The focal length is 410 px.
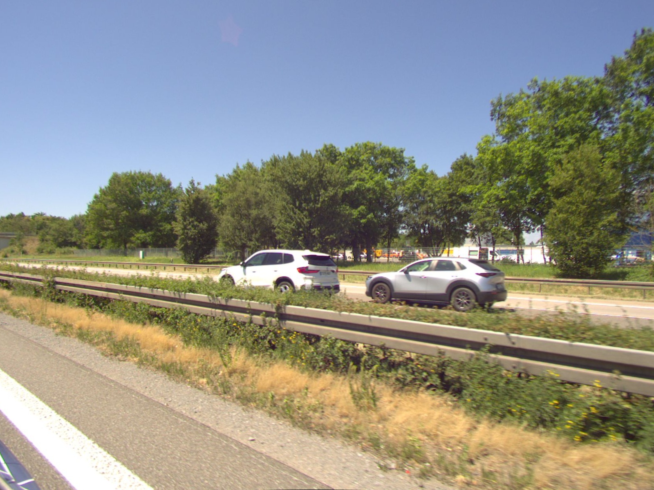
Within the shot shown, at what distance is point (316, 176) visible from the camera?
33.4 metres

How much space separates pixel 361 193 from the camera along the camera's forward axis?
42.9 metres

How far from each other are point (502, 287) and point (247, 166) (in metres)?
53.1

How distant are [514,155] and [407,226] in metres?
24.0

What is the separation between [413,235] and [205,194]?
92.2 feet

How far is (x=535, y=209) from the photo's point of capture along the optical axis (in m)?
38.0

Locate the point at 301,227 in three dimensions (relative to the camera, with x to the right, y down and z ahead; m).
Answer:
(-2.15, -1.47, 34.44)

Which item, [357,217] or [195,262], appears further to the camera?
[195,262]

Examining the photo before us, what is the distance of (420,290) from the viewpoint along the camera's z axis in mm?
9532

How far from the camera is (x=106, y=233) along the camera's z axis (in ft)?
249

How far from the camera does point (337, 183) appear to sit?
34.5 meters

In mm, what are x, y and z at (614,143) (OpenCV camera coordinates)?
(19993, -6882, 28912)

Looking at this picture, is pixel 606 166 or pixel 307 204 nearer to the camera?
pixel 606 166

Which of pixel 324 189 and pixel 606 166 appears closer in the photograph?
pixel 606 166

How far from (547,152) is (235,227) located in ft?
90.8

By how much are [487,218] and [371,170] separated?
1253cm

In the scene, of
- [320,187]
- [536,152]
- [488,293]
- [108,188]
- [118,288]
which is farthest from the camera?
[108,188]

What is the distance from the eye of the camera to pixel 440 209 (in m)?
47.0

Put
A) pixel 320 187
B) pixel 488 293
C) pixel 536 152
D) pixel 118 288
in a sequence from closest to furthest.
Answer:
pixel 118 288, pixel 488 293, pixel 536 152, pixel 320 187

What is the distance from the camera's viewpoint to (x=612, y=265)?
68.6ft

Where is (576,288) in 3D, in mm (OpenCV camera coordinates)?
(5826, 979, 9685)

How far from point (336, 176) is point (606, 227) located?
19099 mm

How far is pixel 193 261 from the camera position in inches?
1783
